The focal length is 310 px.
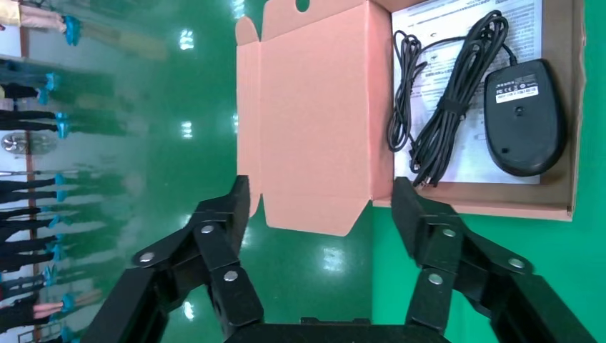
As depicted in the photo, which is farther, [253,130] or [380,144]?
[253,130]

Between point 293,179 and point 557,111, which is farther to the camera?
point 293,179

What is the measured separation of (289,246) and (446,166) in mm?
278

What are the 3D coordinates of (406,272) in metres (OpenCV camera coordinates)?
(0.125, 0.119, 0.378)

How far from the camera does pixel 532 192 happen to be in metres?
0.284

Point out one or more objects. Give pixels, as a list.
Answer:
- thin mouse cord (404, 92)
- bundled data cable (454, 99)

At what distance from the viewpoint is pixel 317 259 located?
0.467 metres

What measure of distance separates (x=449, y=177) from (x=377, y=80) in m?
0.134

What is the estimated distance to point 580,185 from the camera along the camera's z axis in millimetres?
269

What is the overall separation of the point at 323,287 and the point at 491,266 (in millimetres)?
386

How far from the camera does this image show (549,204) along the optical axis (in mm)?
275

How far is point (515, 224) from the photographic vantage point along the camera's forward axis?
302 millimetres

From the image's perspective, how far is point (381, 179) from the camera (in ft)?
1.185

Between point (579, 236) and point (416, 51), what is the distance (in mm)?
236

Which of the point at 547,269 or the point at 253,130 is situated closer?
the point at 547,269

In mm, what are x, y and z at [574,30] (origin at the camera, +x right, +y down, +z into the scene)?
(223, -120, 255)

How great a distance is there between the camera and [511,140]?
269mm

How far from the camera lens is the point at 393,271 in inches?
15.32
